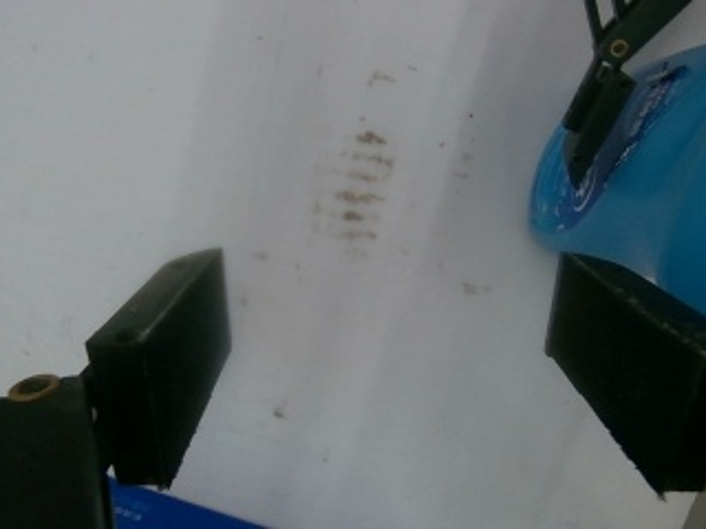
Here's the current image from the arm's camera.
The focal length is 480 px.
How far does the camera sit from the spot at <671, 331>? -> 7.2 cm
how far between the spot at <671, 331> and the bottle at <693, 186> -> 6.6 cm
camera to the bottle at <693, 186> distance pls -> 11.9 cm
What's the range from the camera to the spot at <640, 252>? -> 14.0 cm
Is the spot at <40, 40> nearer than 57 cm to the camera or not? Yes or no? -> Yes
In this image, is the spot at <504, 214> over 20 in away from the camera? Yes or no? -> No
